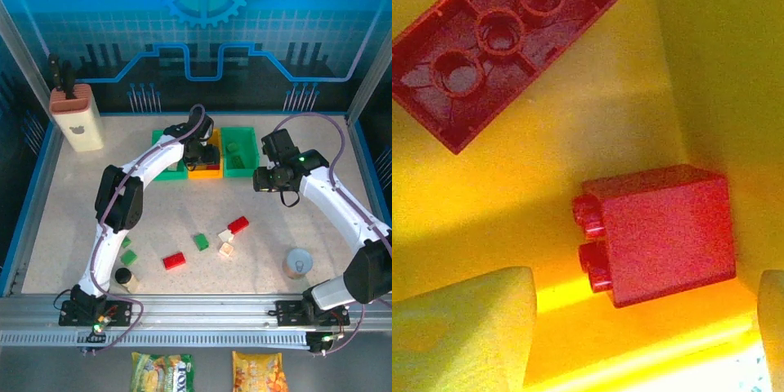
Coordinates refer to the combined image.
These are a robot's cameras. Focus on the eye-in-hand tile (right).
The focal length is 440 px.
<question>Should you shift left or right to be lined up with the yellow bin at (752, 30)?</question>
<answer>Right</answer>
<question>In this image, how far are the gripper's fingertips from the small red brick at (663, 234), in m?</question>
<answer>0.031 m</answer>
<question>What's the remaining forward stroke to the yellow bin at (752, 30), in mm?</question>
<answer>36 mm</answer>
